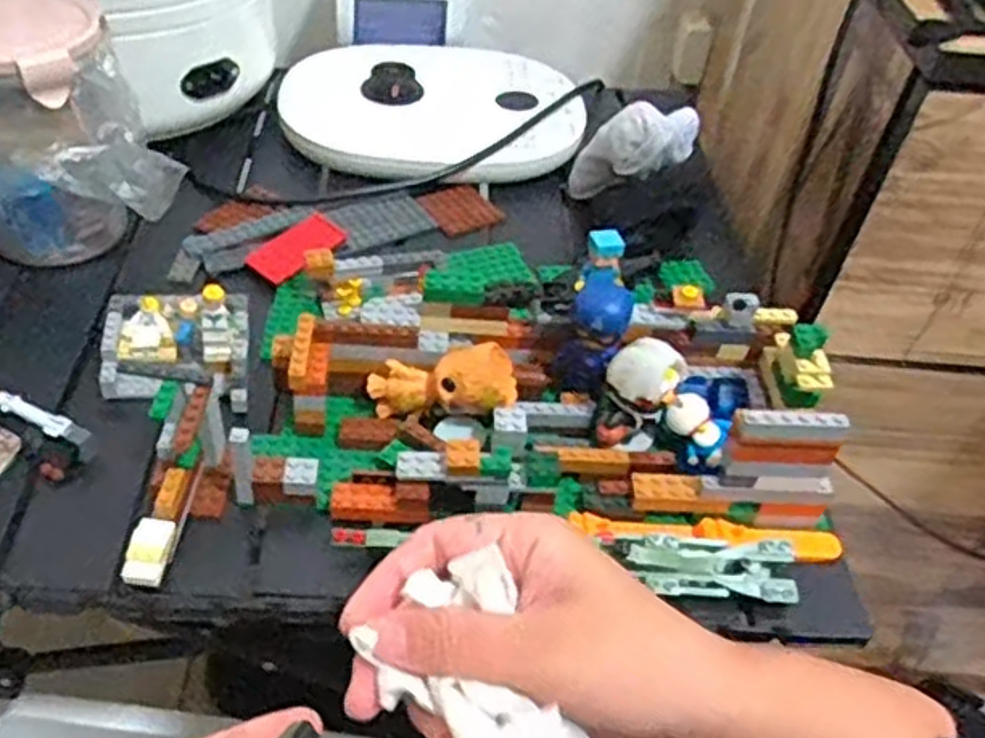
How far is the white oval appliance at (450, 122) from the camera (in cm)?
73.0
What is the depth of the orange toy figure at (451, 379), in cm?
49.7
